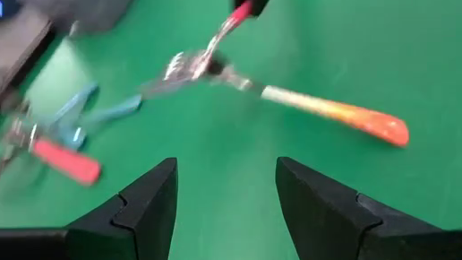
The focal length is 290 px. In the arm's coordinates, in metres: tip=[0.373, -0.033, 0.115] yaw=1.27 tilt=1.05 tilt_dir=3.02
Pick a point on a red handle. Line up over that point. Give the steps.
Red handle: at (81, 167)
Where the gripper would land: (268, 251)
Gap right in the picture ≈ -0.170 m
Gap up in the picture ≈ 0.091 m
Picture right, in the arm's axes = (cos(yaw), sin(yaw)) = (cos(1.27), sin(1.27)) = (0.296, 0.955)
Picture up, in the arm's axes = (-sin(yaw), cos(yaw)) = (-0.955, 0.296)
Move = gap right × picture right + gap up × picture up = -0.170 × (0.296, 0.955) + 0.091 × (-0.955, 0.296) = (-0.137, -0.135) m
Goal = tip + move = (0.373, -0.033) + (-0.137, -0.135) = (0.236, -0.168) m
Distance to move = √((-0.137)² + (-0.135)²) = 0.192 m
Already lined up (within 0.02 m)? 0.192 ≥ 0.02, so no
